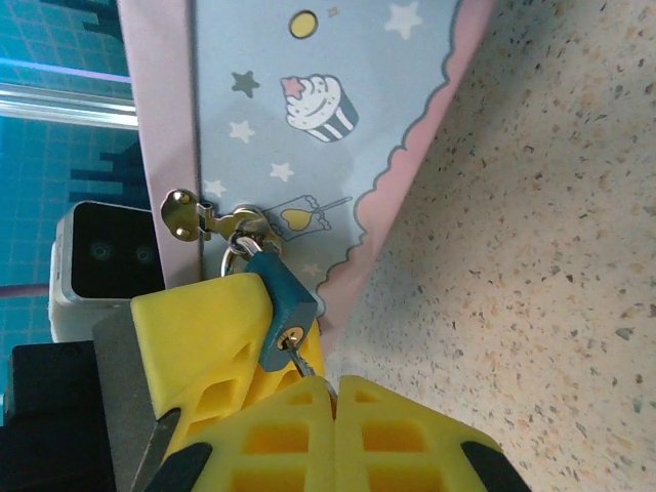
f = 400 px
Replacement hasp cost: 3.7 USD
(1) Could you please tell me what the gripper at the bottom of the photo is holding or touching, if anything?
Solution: The gripper is holding a key that is inserted in a padlock.
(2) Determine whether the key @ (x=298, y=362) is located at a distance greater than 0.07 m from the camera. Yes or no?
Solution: yes
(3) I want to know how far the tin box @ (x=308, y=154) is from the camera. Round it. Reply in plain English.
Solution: The distance from the camera to the tin box @ (x=308, y=154) is 0.10 m.
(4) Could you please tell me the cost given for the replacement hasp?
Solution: The replacement hasp costs 3.7 USD.
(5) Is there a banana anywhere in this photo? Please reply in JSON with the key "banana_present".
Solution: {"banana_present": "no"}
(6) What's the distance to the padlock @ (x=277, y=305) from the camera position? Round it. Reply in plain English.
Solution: The camera's distance to the padlock @ (x=277, y=305) comes out to 0.10 m.
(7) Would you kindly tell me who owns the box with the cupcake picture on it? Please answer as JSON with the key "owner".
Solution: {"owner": "cannot tell from the photo"}
